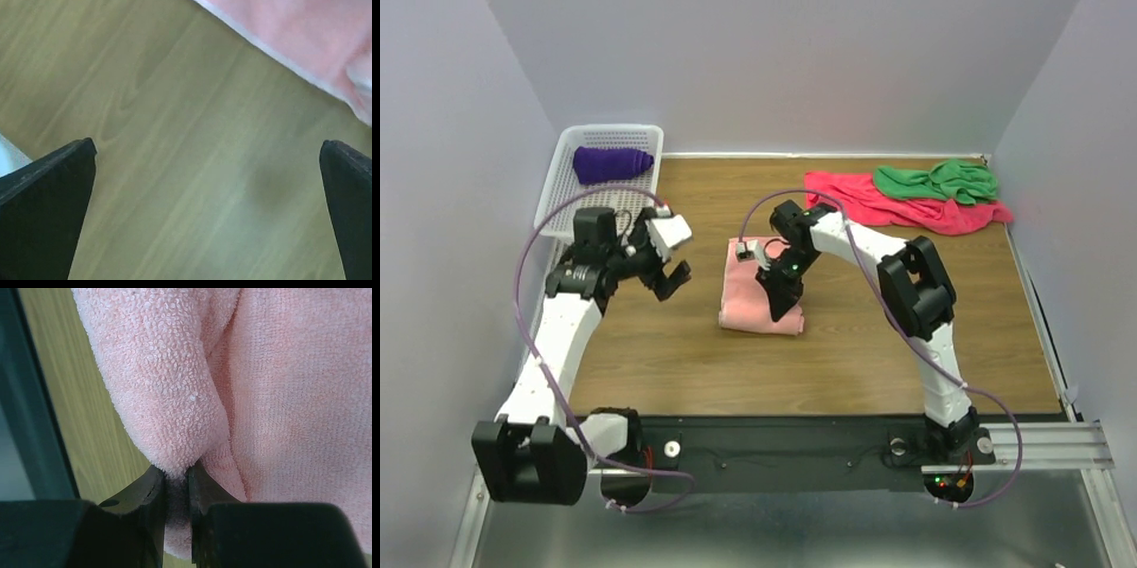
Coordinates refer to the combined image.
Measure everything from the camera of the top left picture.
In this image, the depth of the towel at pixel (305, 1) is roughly 34 centimetres.
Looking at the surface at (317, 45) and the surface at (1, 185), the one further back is the surface at (317, 45).
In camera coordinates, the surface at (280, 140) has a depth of 34 centimetres.
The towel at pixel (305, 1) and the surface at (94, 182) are 24 centimetres apart.
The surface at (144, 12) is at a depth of 38 centimetres.
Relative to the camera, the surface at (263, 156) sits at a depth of 34 centimetres.
